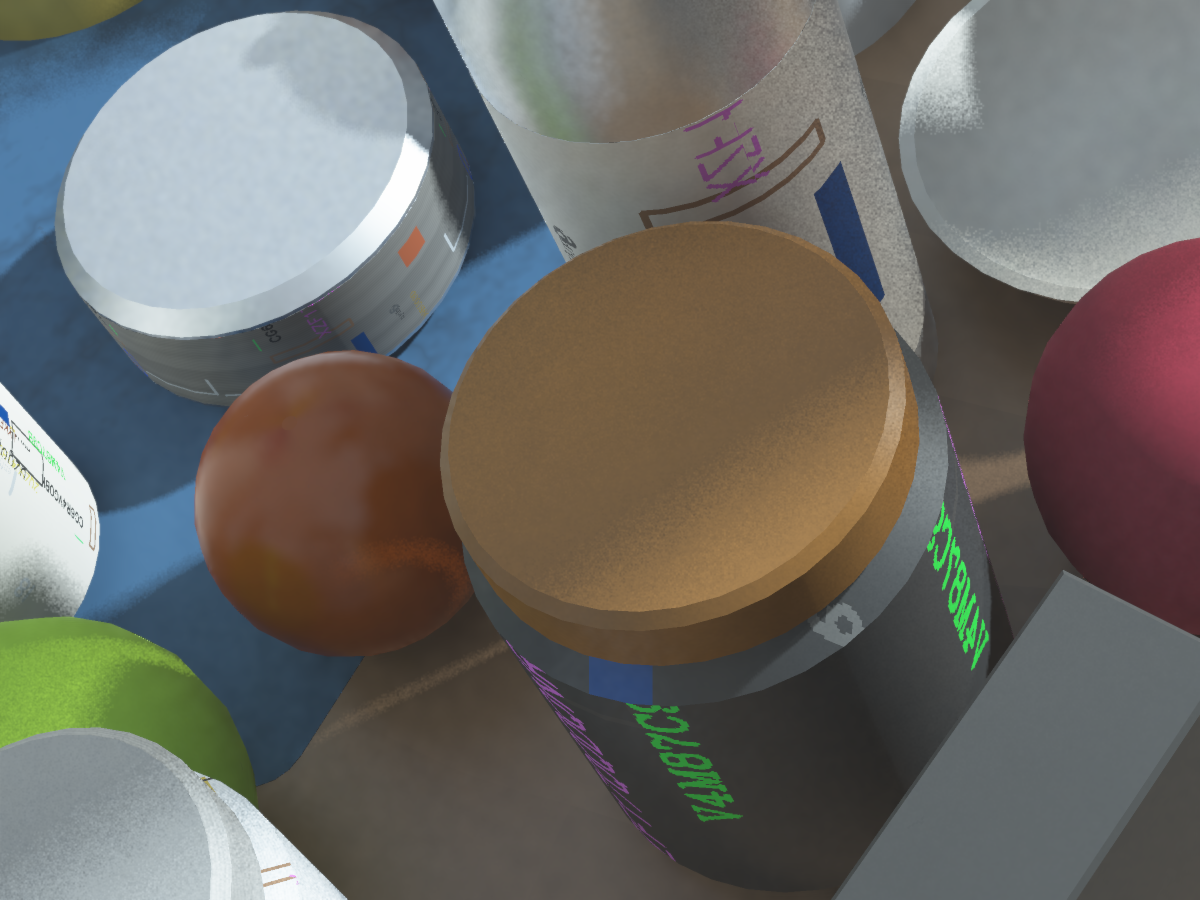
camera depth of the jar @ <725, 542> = 338 mm
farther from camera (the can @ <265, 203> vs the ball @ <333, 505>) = the can
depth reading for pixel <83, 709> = 401 mm
